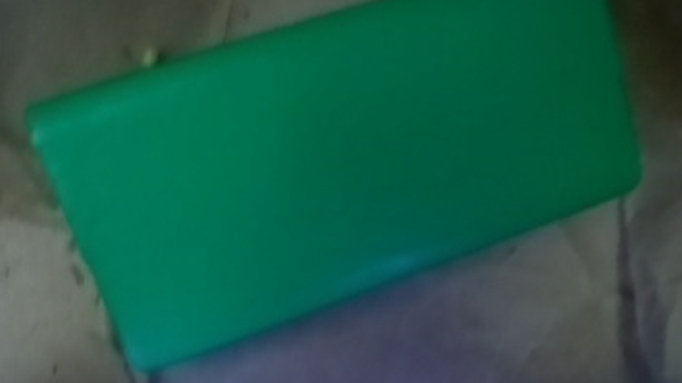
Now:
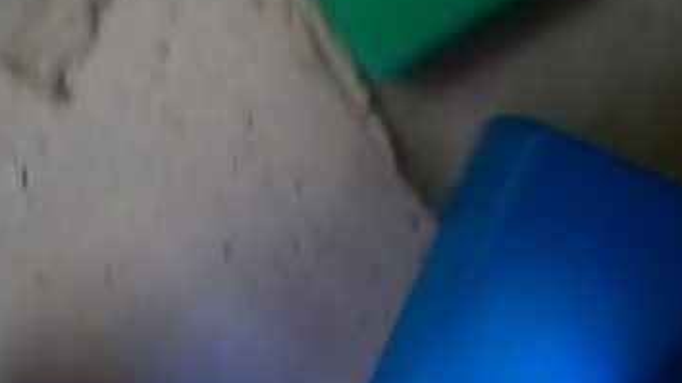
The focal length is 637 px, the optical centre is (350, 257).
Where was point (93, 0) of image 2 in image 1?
moved
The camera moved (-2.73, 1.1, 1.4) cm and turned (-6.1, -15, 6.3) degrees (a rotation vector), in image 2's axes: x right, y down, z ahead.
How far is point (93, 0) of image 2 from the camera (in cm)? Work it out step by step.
Match in image 1: it moved, so can't triangulate
Estimated depth: about 7.5 cm
